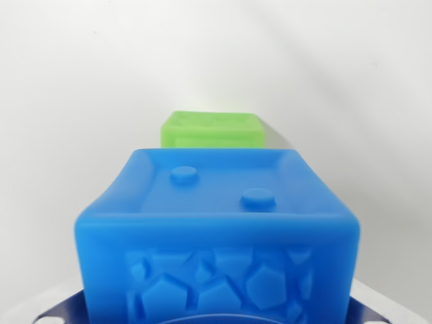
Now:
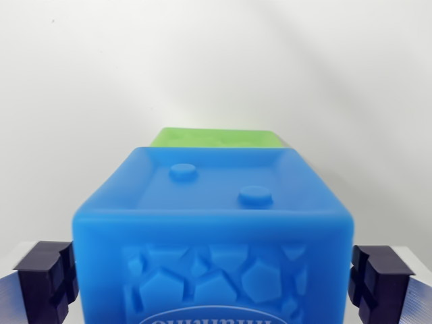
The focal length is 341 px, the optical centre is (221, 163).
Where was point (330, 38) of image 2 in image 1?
[295, 45]
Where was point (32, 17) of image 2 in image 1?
[80, 30]
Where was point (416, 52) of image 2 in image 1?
[357, 55]
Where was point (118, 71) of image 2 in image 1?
[142, 69]
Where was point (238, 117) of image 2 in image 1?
[229, 102]
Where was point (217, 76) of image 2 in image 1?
[213, 72]
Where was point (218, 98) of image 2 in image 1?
[214, 89]
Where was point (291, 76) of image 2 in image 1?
[267, 72]
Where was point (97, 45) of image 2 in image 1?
[127, 50]
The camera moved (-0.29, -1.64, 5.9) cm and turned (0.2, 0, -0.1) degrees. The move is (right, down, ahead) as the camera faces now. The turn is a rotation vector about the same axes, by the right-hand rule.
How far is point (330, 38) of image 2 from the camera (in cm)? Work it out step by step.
In image 1: (295, 45)
Lens distortion: small
Without the rotation = (295, 45) rotated by (-0.2, 0, 0.1) degrees = (295, 46)
Shift in x = 295 - 330 = -35 px
Pixels from centre = 295 - 221 = 74 px
Depth = (focal length · move right - pixels from centre · move ahead) / shift = (341 · (-0.29) - 74 · 5.9) / (-35) = (-98.89 - 436.6) / (-35) = -535.49 / (-35) = 15.3 cm
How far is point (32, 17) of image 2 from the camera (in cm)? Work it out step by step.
In image 1: (80, 30)
Lens distortion: small
Without the rotation = (80, 30) rotated by (-0.2, 0, 0.1) degrees = (80, 31)
Shift in x = 80 - 32 = 48 px
Pixels from centre = 80 - 221 = -141 px
Depth = (focal length · move right - pixels from centre · move ahead) / shift = (341 · (-0.29) - (-141) · 5.9) / 48 = (-98.89 - (-831.9)) / 48 = 733.01 / 48 = 15.3 cm
